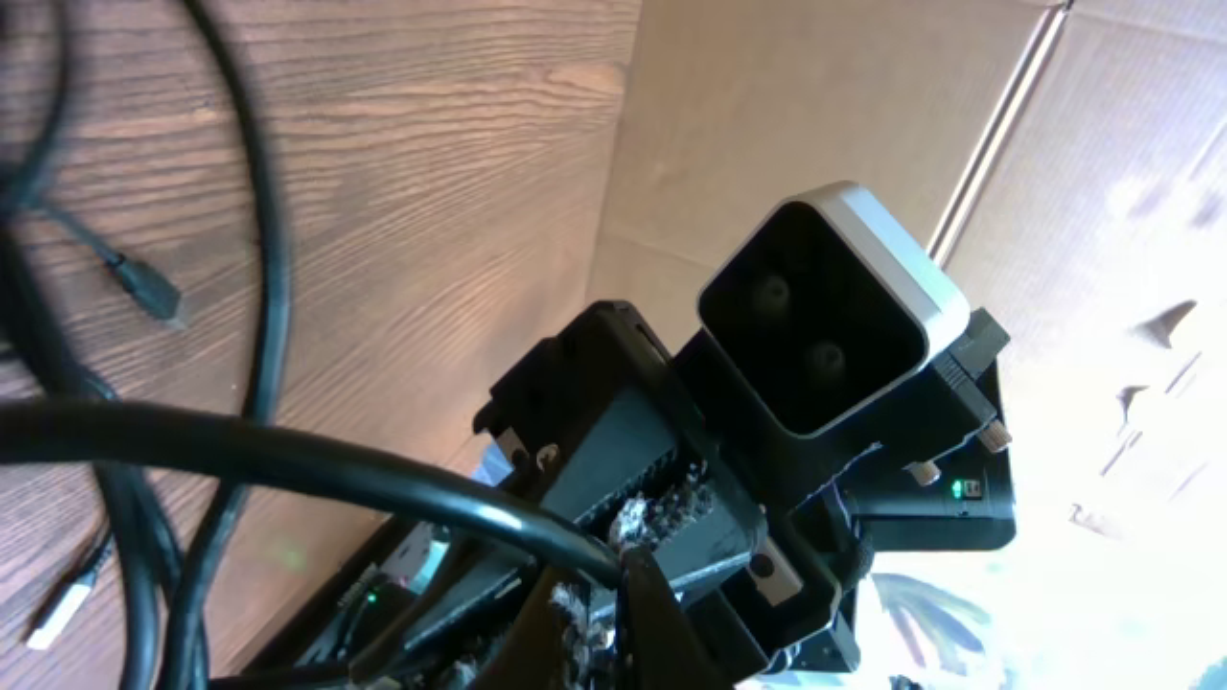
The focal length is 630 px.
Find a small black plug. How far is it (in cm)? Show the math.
Pixel: (156, 294)
Edge pixels: (119, 257), (179, 317)
Apparent span = √((179 - 119)² + (317 - 257)²) = 85 px
True span ≈ 3.8 cm
Distance = focal length × true span / apparent span = 630 × 3.8 / 85 = 28.2 cm
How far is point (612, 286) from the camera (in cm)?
93.2
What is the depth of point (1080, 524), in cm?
85.8
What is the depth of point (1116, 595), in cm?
88.2
